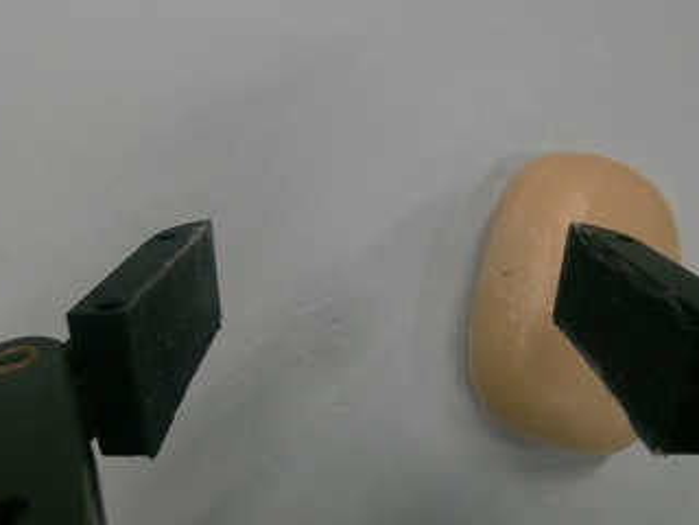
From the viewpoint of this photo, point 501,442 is 0.139 m away.
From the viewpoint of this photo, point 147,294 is 0.076 m away.
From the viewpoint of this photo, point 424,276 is 0.155 m away.
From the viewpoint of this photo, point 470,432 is 0.140 m away.
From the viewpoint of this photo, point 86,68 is 0.177 m away.
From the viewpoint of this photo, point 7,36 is 0.181 m away.
